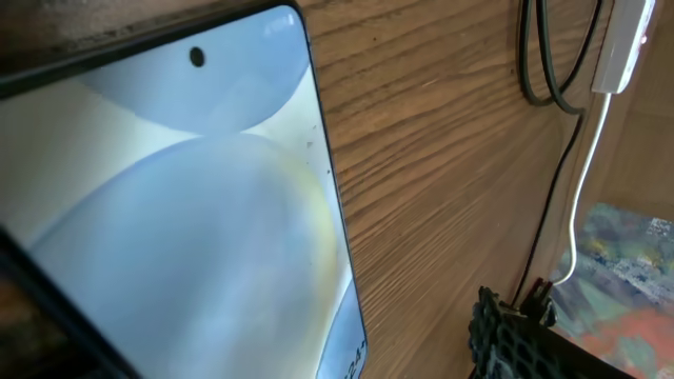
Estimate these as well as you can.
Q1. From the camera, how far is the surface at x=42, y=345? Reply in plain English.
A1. The distance between the lens and the surface at x=42, y=345 is 7.1 centimetres.

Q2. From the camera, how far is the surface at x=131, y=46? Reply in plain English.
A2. The distance between the lens and the surface at x=131, y=46 is 6.1 centimetres.

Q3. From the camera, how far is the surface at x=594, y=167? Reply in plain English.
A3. The distance between the lens and the surface at x=594, y=167 is 58.7 centimetres.

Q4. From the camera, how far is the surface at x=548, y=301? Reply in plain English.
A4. The distance between the lens and the surface at x=548, y=301 is 49.8 centimetres.

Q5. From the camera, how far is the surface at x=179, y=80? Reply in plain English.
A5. The distance between the lens and the surface at x=179, y=80 is 6.8 centimetres.

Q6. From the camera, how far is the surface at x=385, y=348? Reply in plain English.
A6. The distance between the lens and the surface at x=385, y=348 is 19.9 centimetres.

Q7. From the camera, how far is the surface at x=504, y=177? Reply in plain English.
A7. Looking through the camera, the surface at x=504, y=177 is about 25.9 centimetres away.

